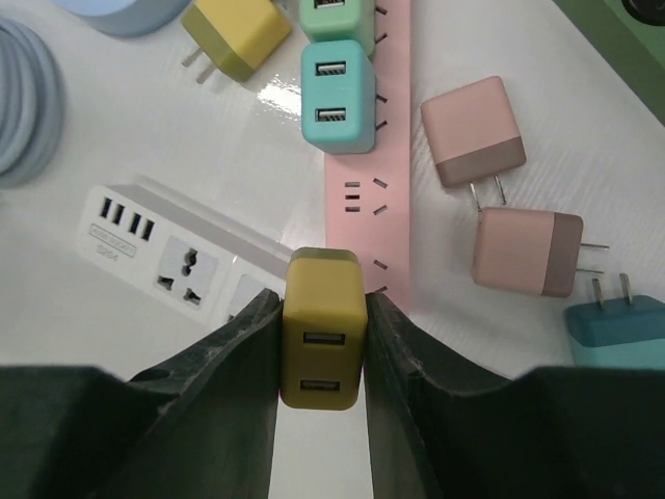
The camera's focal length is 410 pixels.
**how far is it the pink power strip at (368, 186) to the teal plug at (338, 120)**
5.2 centimetres

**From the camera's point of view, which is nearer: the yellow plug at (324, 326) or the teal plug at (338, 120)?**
The yellow plug

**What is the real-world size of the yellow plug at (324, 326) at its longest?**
5.4 centimetres

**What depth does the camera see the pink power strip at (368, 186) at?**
20.8 centimetres

